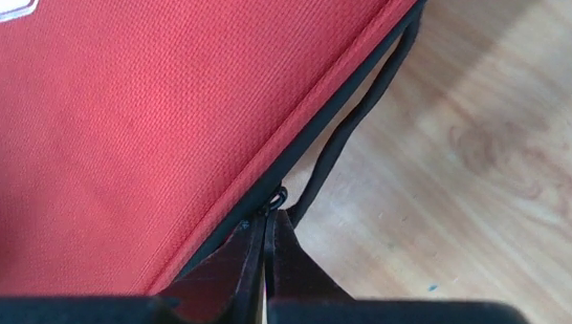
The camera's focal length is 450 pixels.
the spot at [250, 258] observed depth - 9.9cm
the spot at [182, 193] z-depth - 13.6cm
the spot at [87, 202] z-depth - 15.3cm
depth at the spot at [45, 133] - 15.0cm
